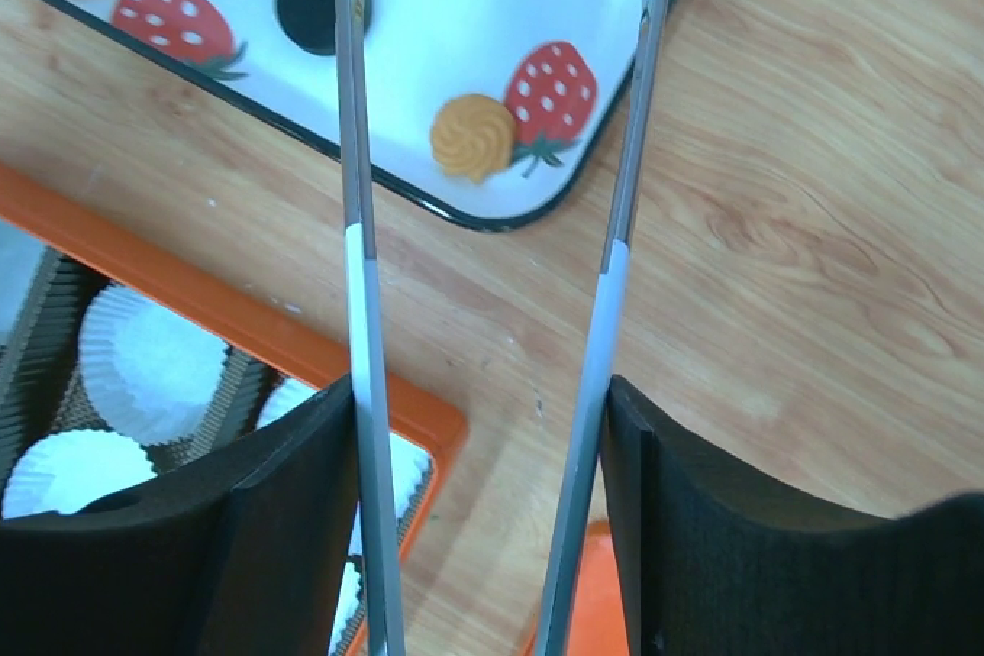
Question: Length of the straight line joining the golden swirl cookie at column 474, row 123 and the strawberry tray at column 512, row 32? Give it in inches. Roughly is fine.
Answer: 2 inches

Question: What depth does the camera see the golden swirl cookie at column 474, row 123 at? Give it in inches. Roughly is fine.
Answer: 12 inches

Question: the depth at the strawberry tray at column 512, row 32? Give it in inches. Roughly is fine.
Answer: 12 inches

